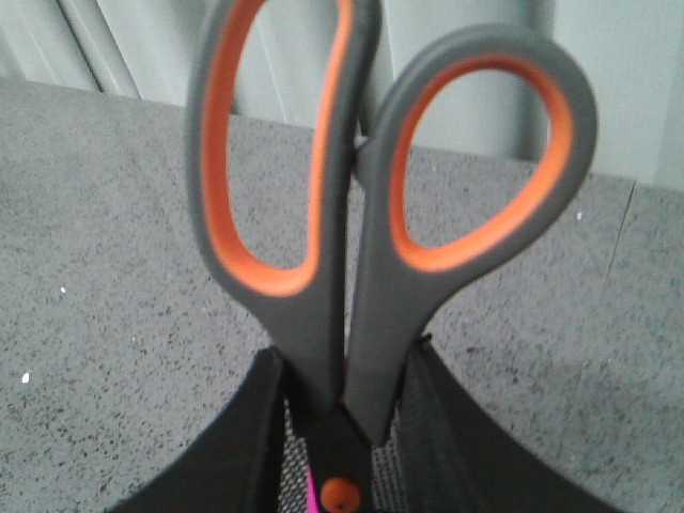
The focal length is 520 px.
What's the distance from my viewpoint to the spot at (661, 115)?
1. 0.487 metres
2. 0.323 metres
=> 2
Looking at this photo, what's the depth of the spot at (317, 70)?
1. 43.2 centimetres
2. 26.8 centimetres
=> 1
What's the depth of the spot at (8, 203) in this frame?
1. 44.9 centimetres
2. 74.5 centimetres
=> 1
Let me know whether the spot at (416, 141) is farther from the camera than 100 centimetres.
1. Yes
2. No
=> 2
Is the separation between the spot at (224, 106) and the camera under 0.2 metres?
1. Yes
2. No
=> 1
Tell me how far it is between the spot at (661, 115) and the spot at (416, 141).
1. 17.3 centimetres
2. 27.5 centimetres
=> 1
